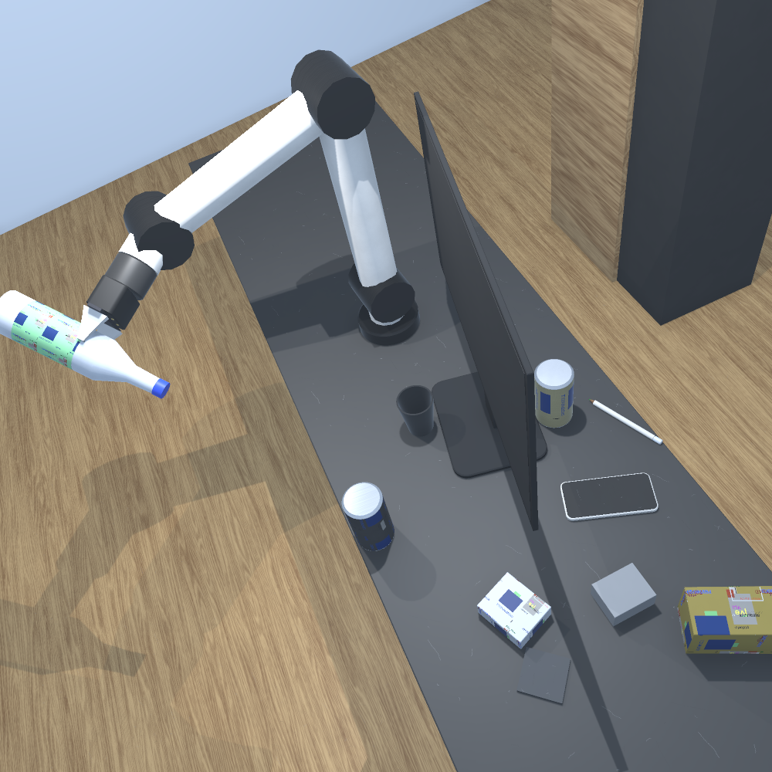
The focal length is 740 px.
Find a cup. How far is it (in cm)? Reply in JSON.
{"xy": [415, 404], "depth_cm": 137.2}
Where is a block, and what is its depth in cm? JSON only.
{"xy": [623, 594], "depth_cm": 109.5}
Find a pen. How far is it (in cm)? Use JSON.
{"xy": [627, 421], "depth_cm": 130.4}
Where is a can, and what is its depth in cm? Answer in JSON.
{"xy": [553, 393], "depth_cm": 124.8}
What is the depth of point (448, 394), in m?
1.407
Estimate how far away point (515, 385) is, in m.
0.891
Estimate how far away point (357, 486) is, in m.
1.185
